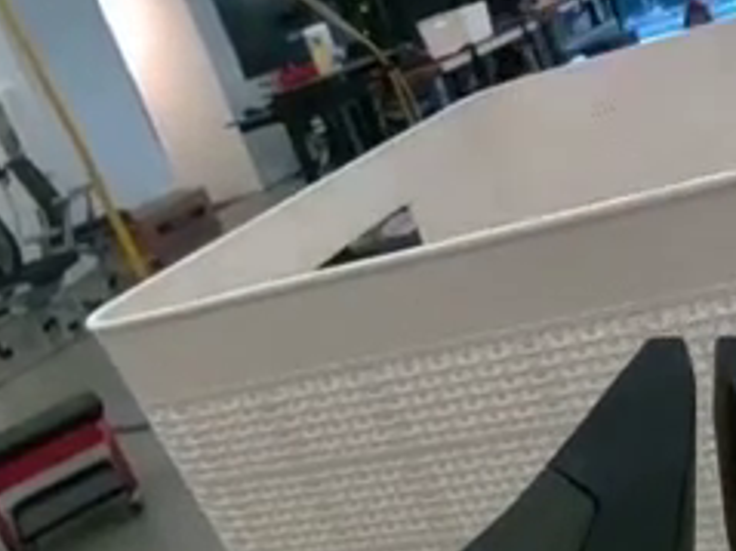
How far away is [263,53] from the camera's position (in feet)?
15.283

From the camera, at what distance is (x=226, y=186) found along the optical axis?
5.646 m

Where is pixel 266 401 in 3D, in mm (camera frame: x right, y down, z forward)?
(-23, 30, 259)

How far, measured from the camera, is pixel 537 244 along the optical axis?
20.4cm

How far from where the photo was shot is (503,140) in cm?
50.0

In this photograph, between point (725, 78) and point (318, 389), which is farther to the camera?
point (725, 78)

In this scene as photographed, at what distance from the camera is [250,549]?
0.286 m

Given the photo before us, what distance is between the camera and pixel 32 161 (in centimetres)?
585.8

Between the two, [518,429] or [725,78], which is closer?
[518,429]

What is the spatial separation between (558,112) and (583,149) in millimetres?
22

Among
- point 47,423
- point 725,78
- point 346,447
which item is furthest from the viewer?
point 47,423

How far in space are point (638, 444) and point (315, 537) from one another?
206 millimetres

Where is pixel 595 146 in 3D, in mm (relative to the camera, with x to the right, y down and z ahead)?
(113, -64, 487)

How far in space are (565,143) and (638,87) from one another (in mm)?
48

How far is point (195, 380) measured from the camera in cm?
26.6

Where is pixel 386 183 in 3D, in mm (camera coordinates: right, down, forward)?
(9, -39, 425)

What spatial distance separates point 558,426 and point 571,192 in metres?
0.294

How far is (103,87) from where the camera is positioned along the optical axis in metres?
5.692

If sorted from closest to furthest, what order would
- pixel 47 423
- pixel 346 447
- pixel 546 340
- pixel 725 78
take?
pixel 546 340 < pixel 346 447 < pixel 725 78 < pixel 47 423

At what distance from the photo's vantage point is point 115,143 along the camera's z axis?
5.714 meters

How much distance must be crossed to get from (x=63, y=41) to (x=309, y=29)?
1.702 metres

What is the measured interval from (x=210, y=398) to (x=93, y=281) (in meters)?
5.771
